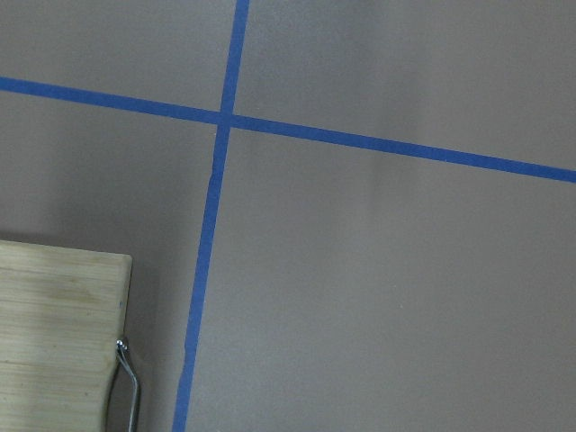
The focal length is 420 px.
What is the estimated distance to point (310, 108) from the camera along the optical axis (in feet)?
1.107

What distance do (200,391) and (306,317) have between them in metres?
0.102

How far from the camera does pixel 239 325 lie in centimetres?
33.2

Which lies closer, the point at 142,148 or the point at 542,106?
the point at 142,148

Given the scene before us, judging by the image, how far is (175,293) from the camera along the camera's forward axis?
328 mm

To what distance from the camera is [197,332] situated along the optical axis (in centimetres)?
32.9

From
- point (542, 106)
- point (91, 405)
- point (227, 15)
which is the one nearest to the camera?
point (91, 405)

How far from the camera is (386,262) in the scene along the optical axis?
34.4 centimetres

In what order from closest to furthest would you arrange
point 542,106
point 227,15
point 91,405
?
point 91,405 < point 227,15 < point 542,106

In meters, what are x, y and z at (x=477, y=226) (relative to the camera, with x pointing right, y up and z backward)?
(0.159, -0.010, -0.351)

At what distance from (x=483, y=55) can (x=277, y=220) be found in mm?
223

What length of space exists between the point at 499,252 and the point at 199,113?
0.898 ft

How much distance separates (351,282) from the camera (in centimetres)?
34.1

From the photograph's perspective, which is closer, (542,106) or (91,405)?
(91,405)

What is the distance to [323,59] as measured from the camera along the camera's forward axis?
338mm

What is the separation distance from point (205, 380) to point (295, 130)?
8.33 inches

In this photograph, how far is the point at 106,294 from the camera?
0.305 meters

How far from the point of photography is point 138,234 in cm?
32.5

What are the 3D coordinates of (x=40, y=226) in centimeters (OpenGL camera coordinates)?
(-19.0, -0.9, -31.8)

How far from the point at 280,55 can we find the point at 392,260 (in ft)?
0.626

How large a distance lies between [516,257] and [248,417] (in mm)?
259

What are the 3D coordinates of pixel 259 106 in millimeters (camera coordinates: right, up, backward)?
(-24, 87, -334)

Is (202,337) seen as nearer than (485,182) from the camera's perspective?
Yes
